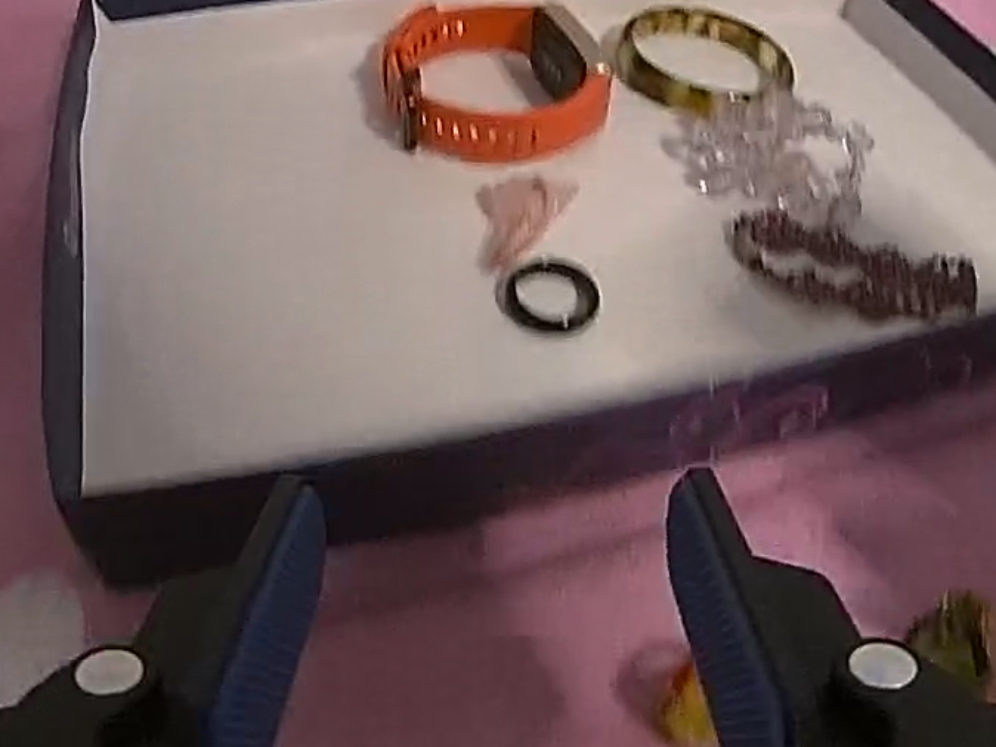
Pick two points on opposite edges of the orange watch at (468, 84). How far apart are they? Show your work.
True span ~ 6.4 cm
Opposite edges: (381, 84), (611, 84)
Apparent span = 611 - 381 = 230 px
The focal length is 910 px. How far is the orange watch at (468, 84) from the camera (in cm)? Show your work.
Distance from the camera = focal length * true span / apparent span = 910 * 6.4 / 230 = 25.3 cm
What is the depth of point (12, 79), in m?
0.25
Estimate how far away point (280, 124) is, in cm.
25.3
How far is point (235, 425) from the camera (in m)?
0.18
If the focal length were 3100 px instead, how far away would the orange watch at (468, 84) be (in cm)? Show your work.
Distance from the camera = focal length * true span / apparent span = 3100 * 6.4 / 230 = 86.3 cm
